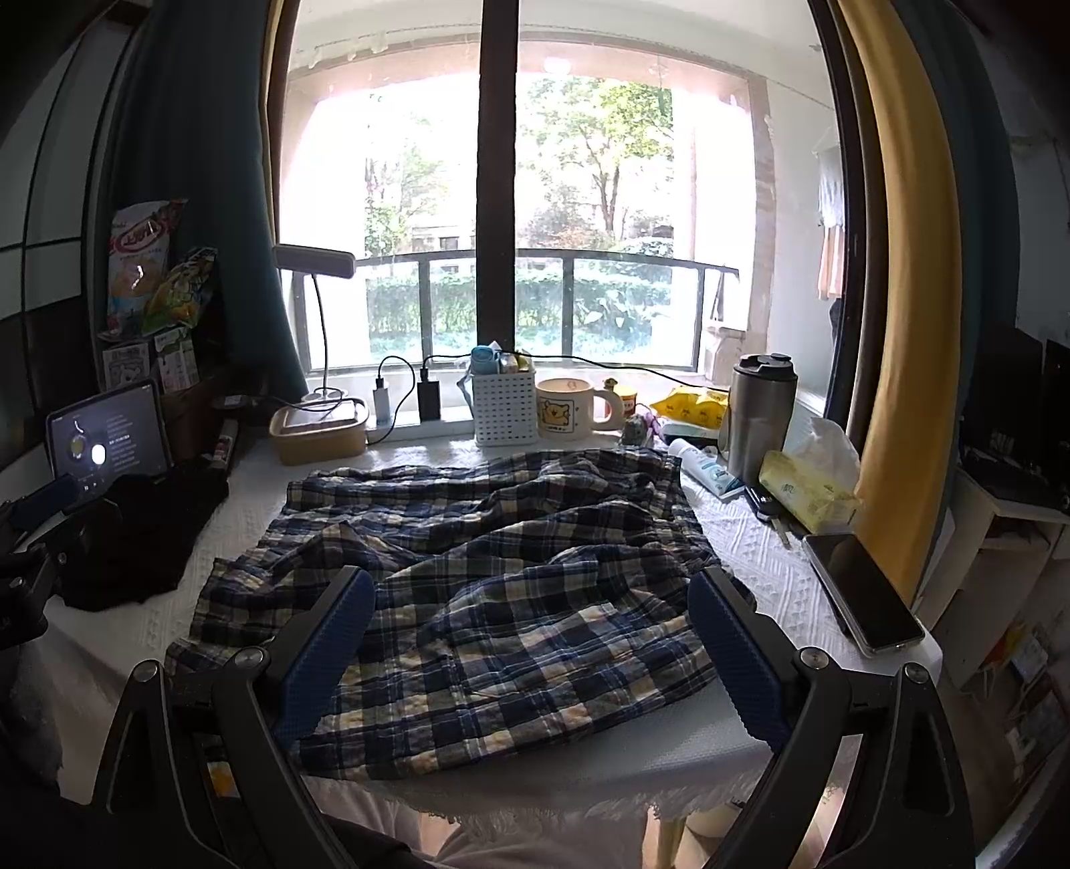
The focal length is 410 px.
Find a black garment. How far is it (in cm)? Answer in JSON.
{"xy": [198, 490], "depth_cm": 43.6}
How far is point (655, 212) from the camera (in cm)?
190.7
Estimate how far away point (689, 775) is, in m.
0.181
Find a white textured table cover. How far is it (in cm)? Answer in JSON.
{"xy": [689, 755], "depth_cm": 19.2}
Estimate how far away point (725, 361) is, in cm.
204.8
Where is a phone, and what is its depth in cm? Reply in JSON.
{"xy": [863, 601], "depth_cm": 25.4}
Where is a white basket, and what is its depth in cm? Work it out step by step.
Location: (503, 400)
Endpoints: (502, 374), (506, 444)
Apparent span = sqrt((506 - 502)**2 + (444 - 374)**2) = 70 px
Real span ~ 10.8 cm
Distance = focal length * real span / apparent span = 410 * 10.8 / 70 = 63.3 cm
